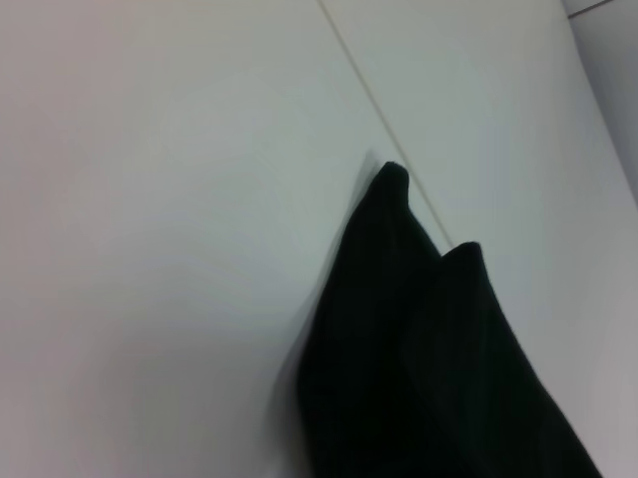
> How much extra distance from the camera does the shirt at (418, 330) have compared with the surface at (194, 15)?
51 mm
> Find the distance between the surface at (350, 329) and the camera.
228 mm
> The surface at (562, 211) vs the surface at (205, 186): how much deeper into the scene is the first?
342 mm
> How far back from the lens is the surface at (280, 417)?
193 mm
